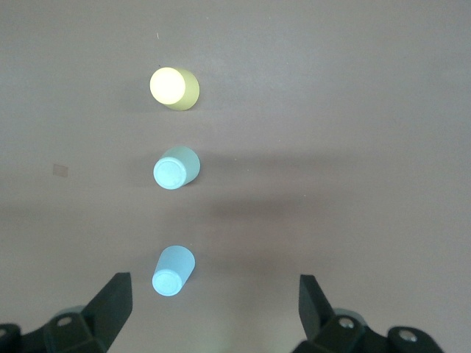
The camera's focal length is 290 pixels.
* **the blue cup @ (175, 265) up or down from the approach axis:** down
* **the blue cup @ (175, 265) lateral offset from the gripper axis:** left 10.3cm
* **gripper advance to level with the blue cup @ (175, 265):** 35.9cm
